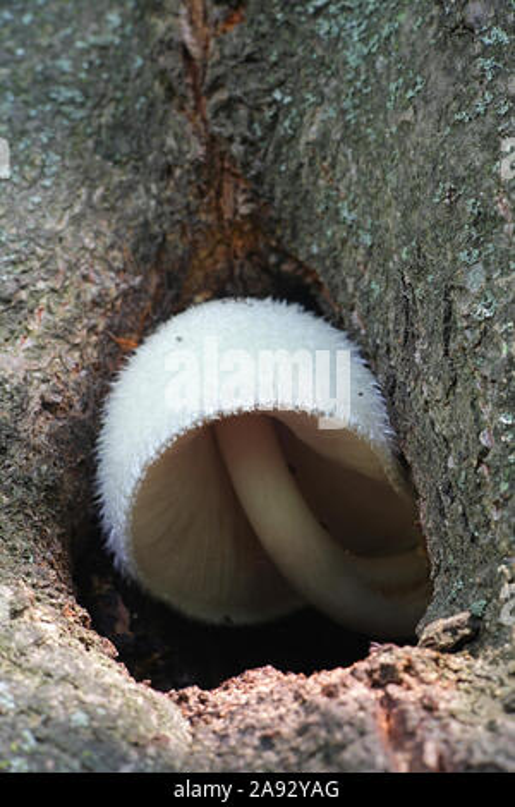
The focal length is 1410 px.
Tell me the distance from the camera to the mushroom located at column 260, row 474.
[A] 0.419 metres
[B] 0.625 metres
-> [A] 0.419 metres
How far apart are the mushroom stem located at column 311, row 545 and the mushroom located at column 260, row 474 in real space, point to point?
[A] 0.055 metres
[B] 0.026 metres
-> [B] 0.026 metres
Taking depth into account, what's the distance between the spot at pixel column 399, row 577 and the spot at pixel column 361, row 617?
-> 0.016 metres
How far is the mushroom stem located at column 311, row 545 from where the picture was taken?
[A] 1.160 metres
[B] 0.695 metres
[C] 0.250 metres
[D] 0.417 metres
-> [D] 0.417 metres
